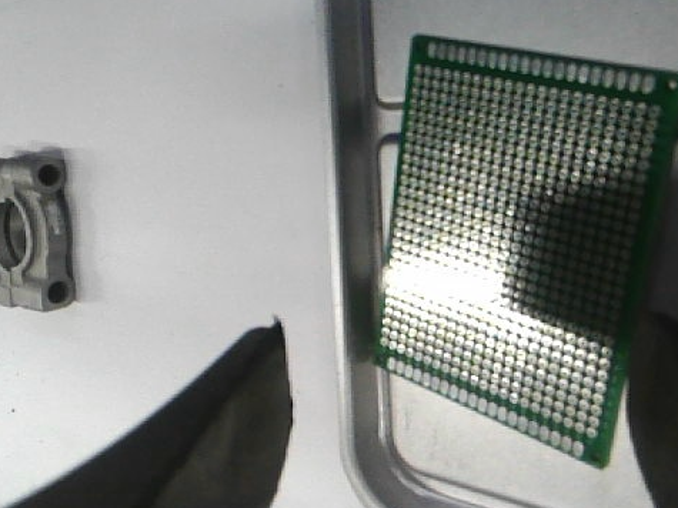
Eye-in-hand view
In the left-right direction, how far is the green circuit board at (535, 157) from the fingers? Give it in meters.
It's 0.015 meters right.
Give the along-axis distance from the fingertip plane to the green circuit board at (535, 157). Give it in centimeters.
The green circuit board at (535, 157): 3.8 centimeters.
